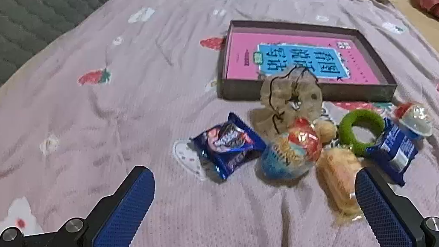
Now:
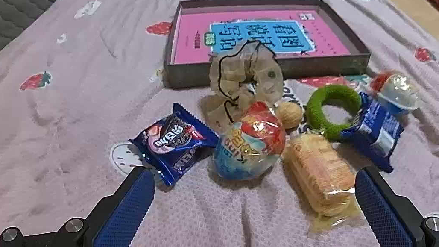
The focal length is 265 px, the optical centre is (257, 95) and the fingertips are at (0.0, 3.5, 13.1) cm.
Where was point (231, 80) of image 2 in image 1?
[279, 97]
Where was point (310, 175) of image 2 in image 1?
[338, 180]
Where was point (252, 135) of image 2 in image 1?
[297, 144]
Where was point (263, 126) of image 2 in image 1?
[306, 137]
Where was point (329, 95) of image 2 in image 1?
[359, 118]
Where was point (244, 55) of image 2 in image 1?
[291, 78]
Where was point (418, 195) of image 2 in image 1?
[423, 207]
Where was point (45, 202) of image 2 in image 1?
[105, 183]
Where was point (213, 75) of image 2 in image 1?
[264, 92]
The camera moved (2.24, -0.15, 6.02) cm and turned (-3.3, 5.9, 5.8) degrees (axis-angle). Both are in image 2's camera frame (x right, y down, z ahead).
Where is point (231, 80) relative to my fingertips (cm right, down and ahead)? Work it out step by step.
Match in image 1: (279, 97)
Lens distortion: small
Without the rotation = (279, 97) rotated by (3.3, -5.9, -5.8) degrees = (251, 81)
Disparity in x = 251 - 231 = 20 px
Pixels from centre = 251 - 257 = -6 px
Depth = (focal length * move right - pixels from centre * move ahead) / disparity = (265 * 2.24 - (-6) * 6.02) / 20 = (593.6 - (-36.12)) / 20 = 629.72 / 20 = 31.5 cm
Right of the camera = (x - centre x) * depth / focal length = (231 - 257) * 31.5 / 265 = -3.1 cm
Down from the camera = (y - centre y) * depth / focal length = (80 - 95) * 31.5 / 265 = -1.8 cm
Offset = (right, down, depth) - fingertips = (-3.1, -1.8, 31.5) - (0.0, 3.5, 13.1) = (-3.1, -5.3, 18.4) cm
Between the fingers? no
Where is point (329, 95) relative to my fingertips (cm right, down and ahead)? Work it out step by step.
Match in image 1: (359, 118)
Lens distortion: small
Without the rotation = (359, 118) rotated by (3.3, -5.9, -5.8) degrees = (330, 93)
Disparity in y = 93 - 95 = -2 px, too small to triangulate
Depth ≈ 32.0 cm
Right of the camera ≈ 9.0 cm
Down from the camera ≈ -0.1 cm
Offset = (right, down, depth) - fingertips = (9.0, -0.1, 32.0) - (0.0, 3.5, 13.1) = (9.0, -3.6, 18.9) cm
Between the fingers? no
